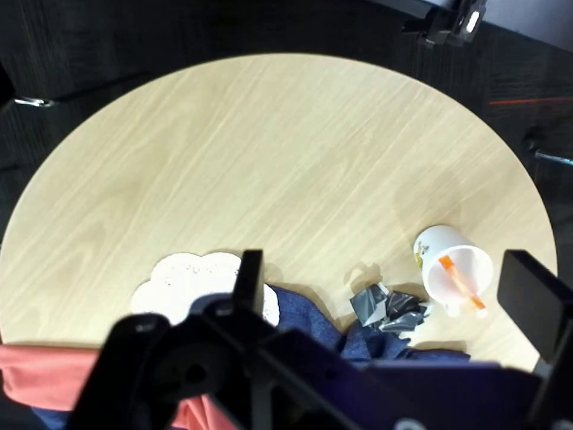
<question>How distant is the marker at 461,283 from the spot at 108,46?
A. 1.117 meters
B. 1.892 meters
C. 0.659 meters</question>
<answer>A</answer>
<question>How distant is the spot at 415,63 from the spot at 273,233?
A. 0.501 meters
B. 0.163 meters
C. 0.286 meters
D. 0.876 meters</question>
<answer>D</answer>
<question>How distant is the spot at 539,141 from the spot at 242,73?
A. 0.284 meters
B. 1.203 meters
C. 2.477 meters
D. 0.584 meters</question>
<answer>B</answer>
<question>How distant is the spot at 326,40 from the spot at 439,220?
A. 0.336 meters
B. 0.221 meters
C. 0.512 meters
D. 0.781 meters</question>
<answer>D</answer>
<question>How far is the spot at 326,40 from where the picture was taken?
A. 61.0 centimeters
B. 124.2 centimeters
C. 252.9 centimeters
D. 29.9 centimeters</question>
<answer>B</answer>
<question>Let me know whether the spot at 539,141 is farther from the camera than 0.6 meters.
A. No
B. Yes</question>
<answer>B</answer>
